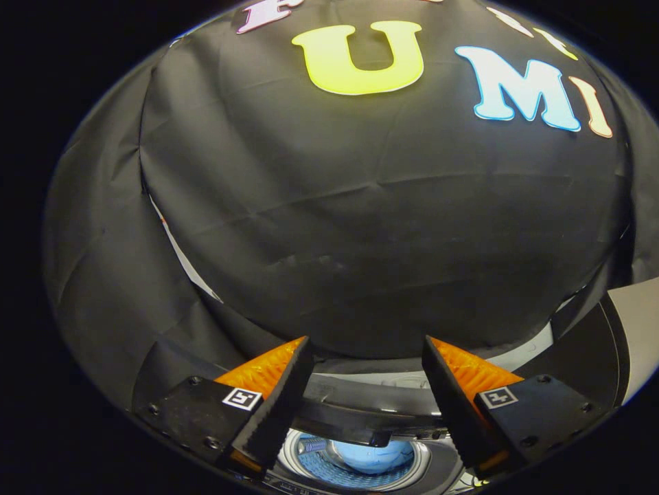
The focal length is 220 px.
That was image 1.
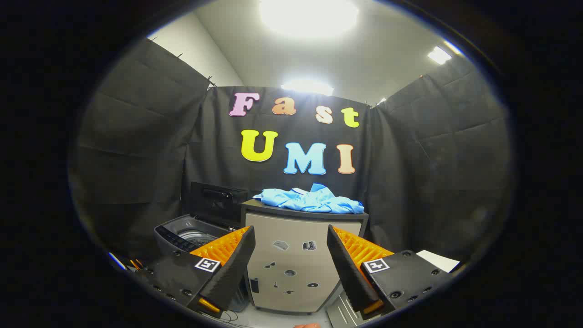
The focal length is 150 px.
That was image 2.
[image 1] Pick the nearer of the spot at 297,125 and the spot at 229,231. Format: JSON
{"answer": "spot at 297,125"}
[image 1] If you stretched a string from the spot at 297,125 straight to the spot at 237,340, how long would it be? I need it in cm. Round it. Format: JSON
{"answer_cm": 74}
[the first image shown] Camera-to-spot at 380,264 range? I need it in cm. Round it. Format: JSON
{"answer_cm": 58}
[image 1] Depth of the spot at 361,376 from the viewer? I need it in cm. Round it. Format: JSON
{"answer_cm": 80}
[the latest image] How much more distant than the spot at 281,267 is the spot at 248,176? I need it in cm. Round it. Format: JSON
{"answer_cm": 78}
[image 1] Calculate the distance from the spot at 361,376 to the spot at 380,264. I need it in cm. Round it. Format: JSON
{"answer_cm": 61}
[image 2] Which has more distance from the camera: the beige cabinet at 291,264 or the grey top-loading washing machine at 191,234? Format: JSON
{"answer": "grey top-loading washing machine"}
